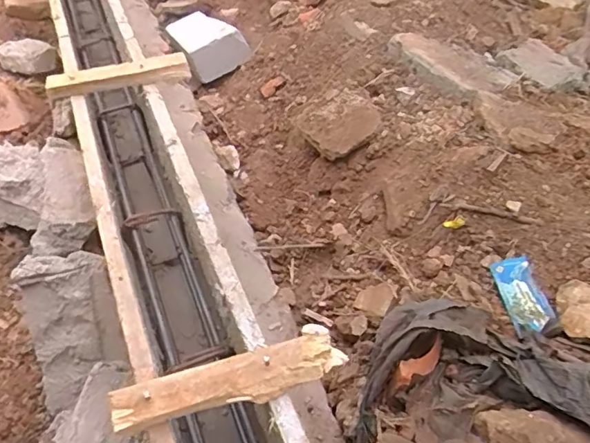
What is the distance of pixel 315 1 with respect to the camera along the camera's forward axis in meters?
1.024

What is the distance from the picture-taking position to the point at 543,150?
2.041 feet

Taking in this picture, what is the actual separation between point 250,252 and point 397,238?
19.8cm

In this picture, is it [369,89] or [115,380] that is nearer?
[115,380]

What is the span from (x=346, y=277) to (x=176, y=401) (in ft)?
1.181

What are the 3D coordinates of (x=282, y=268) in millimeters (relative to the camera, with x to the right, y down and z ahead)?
(-18, 70, 764)

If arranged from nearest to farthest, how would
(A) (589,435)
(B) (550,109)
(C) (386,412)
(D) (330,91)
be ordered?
(A) (589,435) → (C) (386,412) → (B) (550,109) → (D) (330,91)

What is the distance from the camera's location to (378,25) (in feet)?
2.875

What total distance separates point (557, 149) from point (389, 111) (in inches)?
9.37

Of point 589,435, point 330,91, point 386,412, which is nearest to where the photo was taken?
point 589,435

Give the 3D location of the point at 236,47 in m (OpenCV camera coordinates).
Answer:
(-0.113, -0.336, 0.996)

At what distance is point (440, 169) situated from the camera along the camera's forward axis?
2.156 ft

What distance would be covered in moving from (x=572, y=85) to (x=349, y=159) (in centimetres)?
33.6

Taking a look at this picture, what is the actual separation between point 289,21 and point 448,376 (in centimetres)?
76.2

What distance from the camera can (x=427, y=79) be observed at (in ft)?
2.496

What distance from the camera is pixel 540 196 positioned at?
60.6 centimetres

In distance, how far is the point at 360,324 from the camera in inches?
23.91

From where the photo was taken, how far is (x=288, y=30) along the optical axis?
1020mm

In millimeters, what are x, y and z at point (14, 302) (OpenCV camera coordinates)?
(-390, 112, 717)

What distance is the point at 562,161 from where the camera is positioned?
619mm

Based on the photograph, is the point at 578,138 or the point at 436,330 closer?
the point at 436,330

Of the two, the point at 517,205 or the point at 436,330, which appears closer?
the point at 436,330

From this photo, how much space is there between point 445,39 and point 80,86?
1.831 ft
